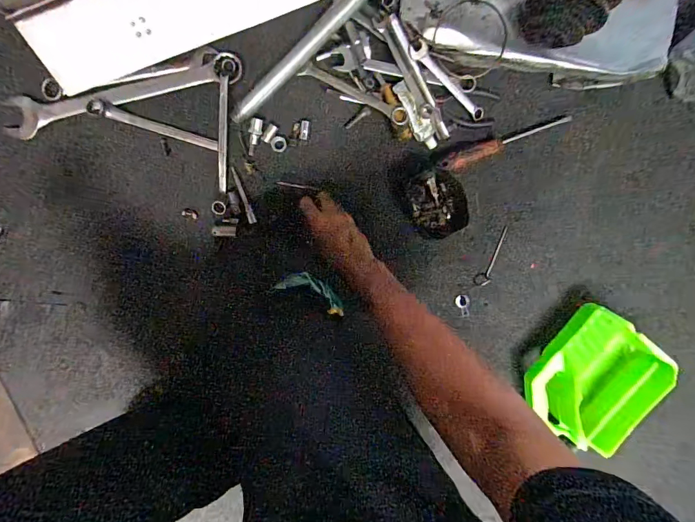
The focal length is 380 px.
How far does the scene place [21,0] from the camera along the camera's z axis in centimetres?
44.3

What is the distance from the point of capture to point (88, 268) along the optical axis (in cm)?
58.7

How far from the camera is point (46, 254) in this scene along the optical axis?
58.7cm

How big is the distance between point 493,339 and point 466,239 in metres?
0.177

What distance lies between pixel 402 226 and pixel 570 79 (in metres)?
0.337

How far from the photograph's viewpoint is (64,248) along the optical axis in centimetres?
58.6

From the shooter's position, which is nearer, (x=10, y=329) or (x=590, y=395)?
(x=10, y=329)

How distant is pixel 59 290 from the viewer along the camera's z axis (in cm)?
59.3

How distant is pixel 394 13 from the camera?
52.9 centimetres

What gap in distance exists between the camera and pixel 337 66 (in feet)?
1.823

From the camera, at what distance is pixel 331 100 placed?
0.571 m

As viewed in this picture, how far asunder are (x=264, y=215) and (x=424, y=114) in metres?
0.289

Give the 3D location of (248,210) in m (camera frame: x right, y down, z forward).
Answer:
(-0.154, -0.080, 0.581)

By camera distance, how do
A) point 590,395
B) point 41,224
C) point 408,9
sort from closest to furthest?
1. point 408,9
2. point 41,224
3. point 590,395

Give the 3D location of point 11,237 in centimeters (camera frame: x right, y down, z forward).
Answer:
(-53.3, -3.8, 57.9)

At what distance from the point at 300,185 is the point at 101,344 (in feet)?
1.347

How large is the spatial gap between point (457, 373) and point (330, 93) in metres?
0.490

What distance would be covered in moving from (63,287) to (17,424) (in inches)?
9.25

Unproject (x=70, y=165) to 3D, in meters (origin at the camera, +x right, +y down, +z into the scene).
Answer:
(-0.432, -0.149, 0.568)

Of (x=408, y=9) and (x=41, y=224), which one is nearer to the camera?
(x=408, y=9)

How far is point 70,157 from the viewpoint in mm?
563

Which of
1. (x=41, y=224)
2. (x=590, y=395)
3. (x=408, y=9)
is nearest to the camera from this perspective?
(x=408, y=9)

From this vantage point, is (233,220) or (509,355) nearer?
(233,220)
